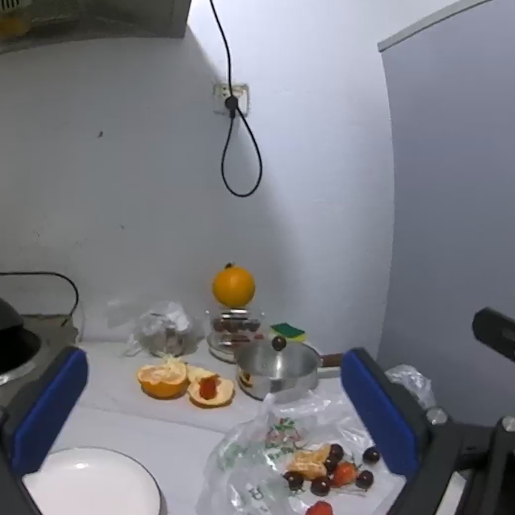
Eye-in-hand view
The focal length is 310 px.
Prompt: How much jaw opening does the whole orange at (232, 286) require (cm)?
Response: ~9.2 cm

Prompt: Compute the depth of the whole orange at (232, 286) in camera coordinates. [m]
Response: ~0.647 m

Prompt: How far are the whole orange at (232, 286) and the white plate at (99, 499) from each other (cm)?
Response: ~48.1 cm

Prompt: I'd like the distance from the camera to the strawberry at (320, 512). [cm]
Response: ~24.2 cm

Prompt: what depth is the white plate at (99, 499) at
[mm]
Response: ~276 mm

